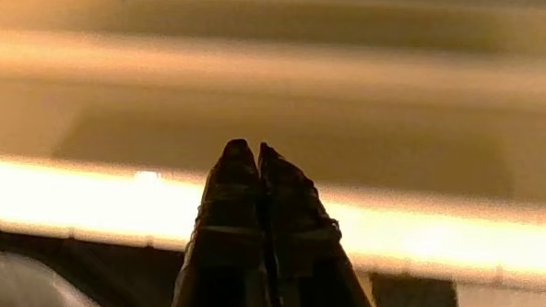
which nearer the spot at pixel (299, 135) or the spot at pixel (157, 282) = The spot at pixel (299, 135).
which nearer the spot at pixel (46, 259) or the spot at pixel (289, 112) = The spot at pixel (289, 112).
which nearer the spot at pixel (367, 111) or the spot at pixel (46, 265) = The spot at pixel (367, 111).
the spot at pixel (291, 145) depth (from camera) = 18.0 cm.
